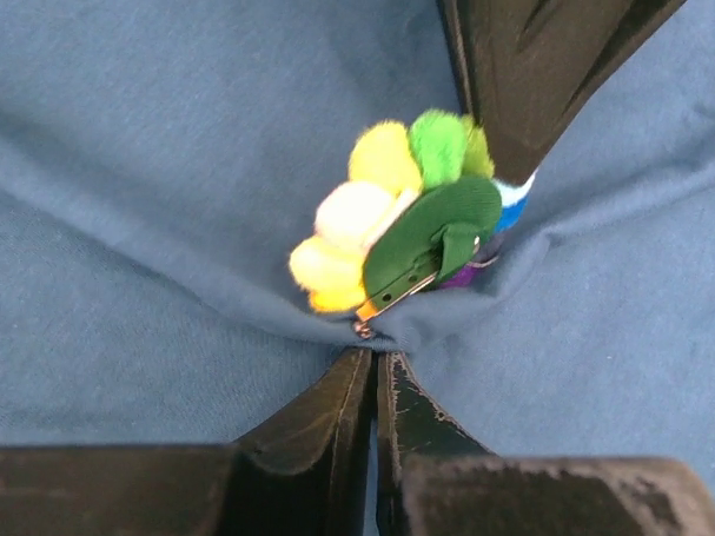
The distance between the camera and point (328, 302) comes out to 4.9 in.
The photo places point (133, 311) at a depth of 5.3 in.
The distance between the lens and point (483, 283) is 6.1 in.
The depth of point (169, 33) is 5.3 in.
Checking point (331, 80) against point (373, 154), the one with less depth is point (373, 154).
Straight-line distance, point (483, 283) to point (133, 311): 3.9 in.
